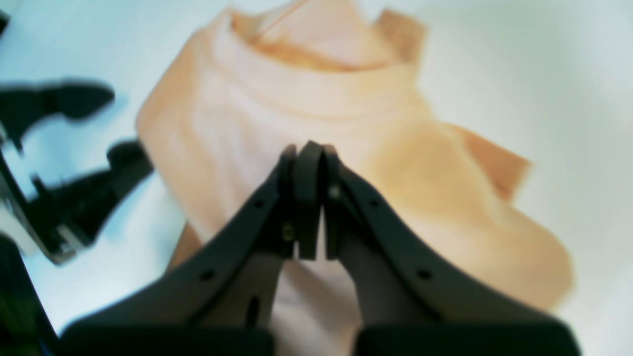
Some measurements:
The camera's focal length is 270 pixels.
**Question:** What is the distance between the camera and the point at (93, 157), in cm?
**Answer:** That's 27.6 centimeters.

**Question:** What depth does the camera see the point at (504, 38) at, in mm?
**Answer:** Roughly 177 millimeters from the viewpoint.

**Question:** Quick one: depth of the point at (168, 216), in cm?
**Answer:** 23.2 centimeters.

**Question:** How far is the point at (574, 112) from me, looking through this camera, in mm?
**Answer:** It's about 156 millimeters away.

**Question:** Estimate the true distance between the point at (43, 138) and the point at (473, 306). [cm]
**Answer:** It's about 43.1 centimeters.

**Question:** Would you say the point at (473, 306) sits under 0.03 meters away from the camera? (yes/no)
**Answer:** No

